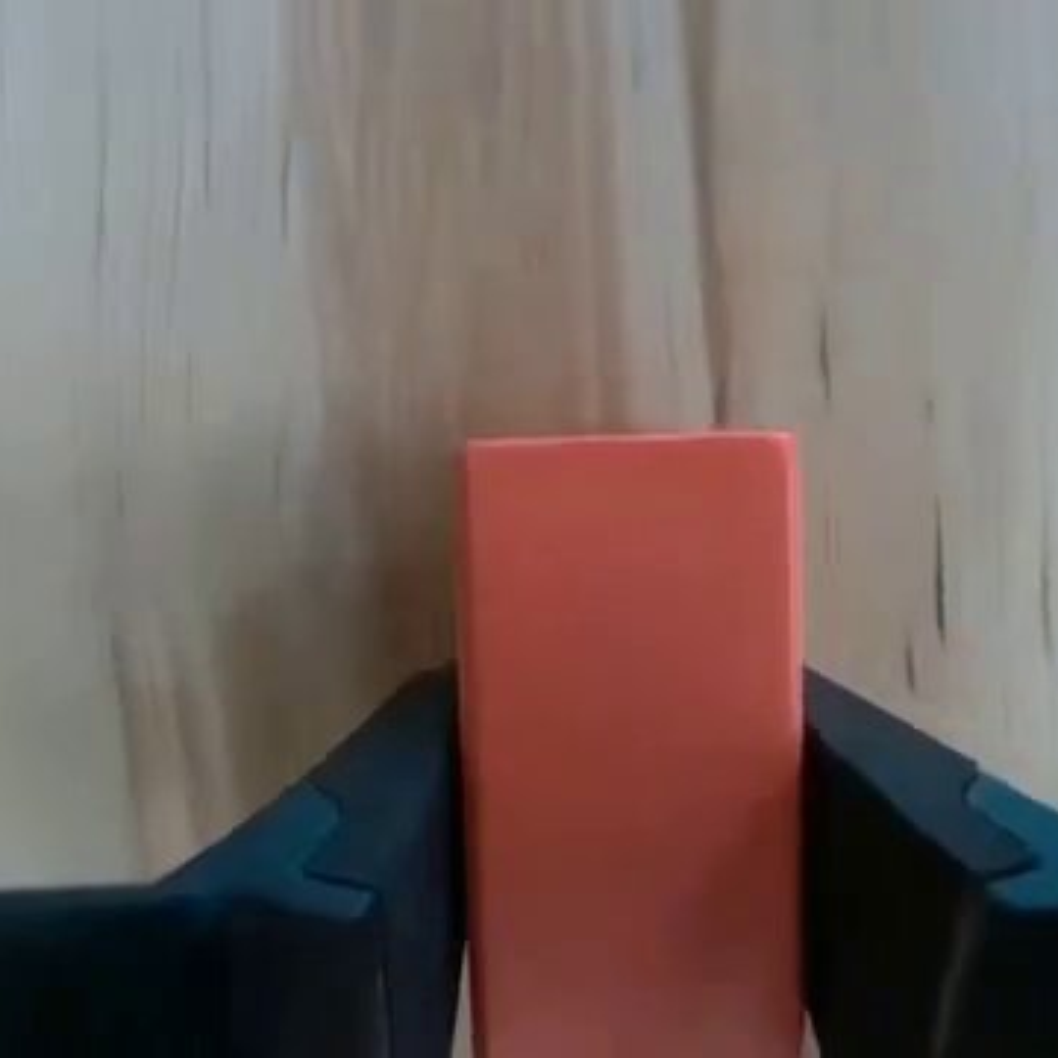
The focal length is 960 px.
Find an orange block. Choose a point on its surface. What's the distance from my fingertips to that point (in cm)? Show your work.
Where the fingertips would meet: at (625, 694), depth ≈ 10.9 cm
Orange block: at (627, 530), depth ≈ 7.8 cm
Forward = object depth - fingertip depth = 7.8 - 10.9 = -3.1 cm
Right of the fingertips ≈ -0.3 cm
Down from the fingertips ≈ -1.9 cm
Distance = sqrt(forward^2 + right^2 + down^2) = sqrt((-3.1)^2 + (-0.3)^2 + (-1.9)^2) = 3.6 cm
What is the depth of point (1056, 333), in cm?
10.6
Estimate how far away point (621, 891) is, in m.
0.078
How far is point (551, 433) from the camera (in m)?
0.102
